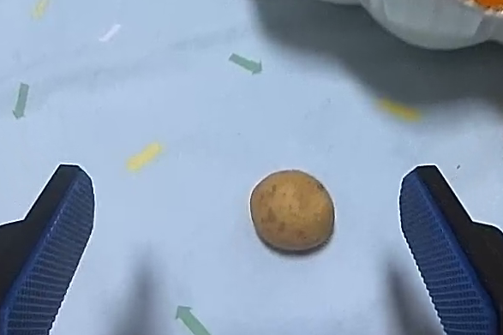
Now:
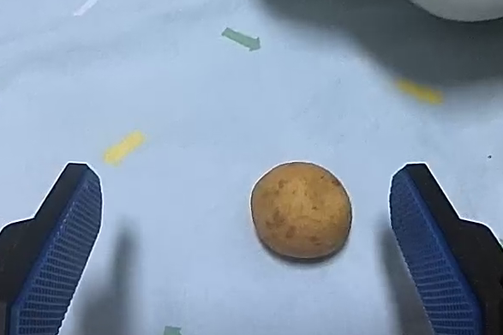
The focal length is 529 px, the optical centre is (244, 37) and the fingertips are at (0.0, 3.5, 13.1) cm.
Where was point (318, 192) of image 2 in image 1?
[305, 194]
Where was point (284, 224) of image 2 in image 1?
[276, 221]
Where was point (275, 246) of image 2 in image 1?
[270, 239]
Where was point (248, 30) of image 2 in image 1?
[251, 55]
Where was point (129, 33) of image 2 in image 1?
[147, 58]
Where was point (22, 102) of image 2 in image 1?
[55, 119]
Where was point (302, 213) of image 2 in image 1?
[290, 212]
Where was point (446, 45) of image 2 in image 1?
[425, 69]
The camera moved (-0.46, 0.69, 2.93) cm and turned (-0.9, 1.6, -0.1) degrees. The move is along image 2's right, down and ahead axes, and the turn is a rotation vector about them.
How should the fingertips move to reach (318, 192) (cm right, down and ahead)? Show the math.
In image 1: (305, 194)
Lens distortion: small
Corrected for the turn = (305, 194) rotated by (0.9, -1.6, 0.1) degrees = (290, 185)
Parallax in x = 290 - 318 = -28 px
Pixels from centre = 290 - 244 = 46 px
Depth = (focal length * move right - pixels from centre * move ahead) / parallax = (529 * (-0.46) - 46 * 2.93) / (-28) = (-243.34 - 134.78) / (-28) = -378.12 / (-28) = 13.5 cm
Right of the camera: about 2.0 cm
Down from the camera: about 4.1 cm
From the fingertips = (right, down, depth) - fingertips = (2.0, 4.1, 13.5) - (0.0, 3.5, 13.1) = (2.0, 0.6, 0.4) cm
If I closed now, would that point be between the fingertips? yes
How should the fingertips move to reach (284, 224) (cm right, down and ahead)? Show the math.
In image 1: (276, 221)
Lens distortion: small
Corrected for the turn = (276, 221) rotated by (0.9, -1.6, 0.1) degrees = (261, 212)
Parallax in x = 261 - 284 = -23 px
Pixels from centre = 261 - 244 = 17 px
Depth = (focal length * move right - pixels from centre * move ahead) / parallax = (529 * (-0.46) - 17 * 2.93) / (-23) = (-243.34 - 49.81) / (-23) = -293.15 / (-23) = 12.7 cm
Right of the camera: about 1.0 cm
Down from the camera: about 4.7 cm
From the fingertips = (right, down, depth) - fingertips = (1.0, 4.7, 12.7) - (0.0, 3.5, 13.1) = (1.0, 1.2, -0.4) cm
If I closed now, would that point be between the fingertips? maybe
